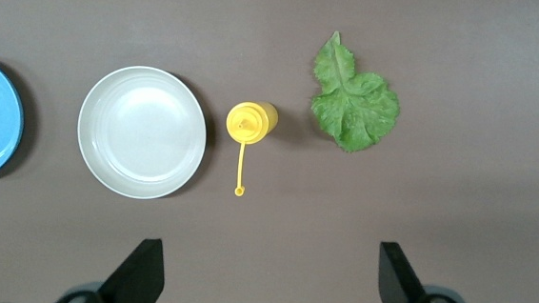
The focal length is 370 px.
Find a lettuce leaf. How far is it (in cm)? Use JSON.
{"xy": [354, 101], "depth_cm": 53.3}
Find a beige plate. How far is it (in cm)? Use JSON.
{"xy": [142, 133], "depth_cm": 56.4}
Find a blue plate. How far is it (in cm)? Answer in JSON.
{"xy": [4, 117], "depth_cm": 57.9}
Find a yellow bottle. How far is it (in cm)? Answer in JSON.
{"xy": [251, 121], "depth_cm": 40.3}
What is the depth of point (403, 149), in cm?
54.2
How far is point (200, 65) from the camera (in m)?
0.558
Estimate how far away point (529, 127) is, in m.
0.526
